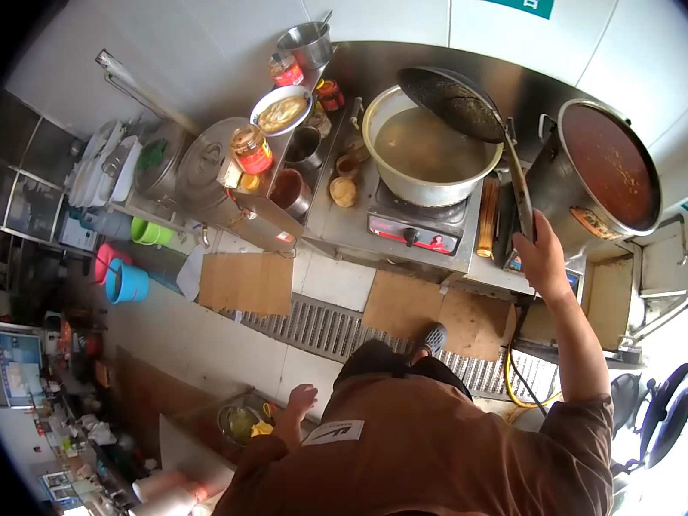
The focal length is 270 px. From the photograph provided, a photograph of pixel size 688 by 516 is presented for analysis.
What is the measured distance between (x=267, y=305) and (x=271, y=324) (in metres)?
0.114

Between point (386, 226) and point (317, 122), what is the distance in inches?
16.27

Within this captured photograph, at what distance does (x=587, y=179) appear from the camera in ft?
1.155

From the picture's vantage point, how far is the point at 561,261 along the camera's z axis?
27.9 centimetres

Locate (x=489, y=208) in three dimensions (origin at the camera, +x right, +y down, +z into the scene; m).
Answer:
(0.509, -0.179, 0.823)

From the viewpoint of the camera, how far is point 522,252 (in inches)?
12.77

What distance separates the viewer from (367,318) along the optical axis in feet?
4.506

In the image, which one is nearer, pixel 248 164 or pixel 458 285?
pixel 248 164

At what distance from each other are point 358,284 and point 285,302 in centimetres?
44.0

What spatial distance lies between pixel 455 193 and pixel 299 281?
1087 millimetres

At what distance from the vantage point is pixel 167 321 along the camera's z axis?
176.8 cm

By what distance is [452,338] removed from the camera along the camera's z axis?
1.229 meters

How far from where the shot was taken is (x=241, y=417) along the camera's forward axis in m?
1.207

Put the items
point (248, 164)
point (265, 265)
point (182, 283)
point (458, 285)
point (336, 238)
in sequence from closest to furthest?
point (248, 164) < point (336, 238) < point (458, 285) < point (265, 265) < point (182, 283)

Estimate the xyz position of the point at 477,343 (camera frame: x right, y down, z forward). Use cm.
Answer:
(67.2, 43.8, 118.1)

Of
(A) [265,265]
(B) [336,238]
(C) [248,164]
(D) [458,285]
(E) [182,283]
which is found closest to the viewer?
(C) [248,164]

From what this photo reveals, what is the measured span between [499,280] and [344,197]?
595 mm

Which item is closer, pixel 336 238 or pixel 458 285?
pixel 336 238

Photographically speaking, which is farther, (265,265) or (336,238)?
(265,265)

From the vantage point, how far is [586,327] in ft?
0.799

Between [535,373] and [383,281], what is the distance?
3.285 feet

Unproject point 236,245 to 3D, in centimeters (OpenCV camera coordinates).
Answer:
(-70.6, -8.3, 164.7)

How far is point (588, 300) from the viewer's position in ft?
3.401
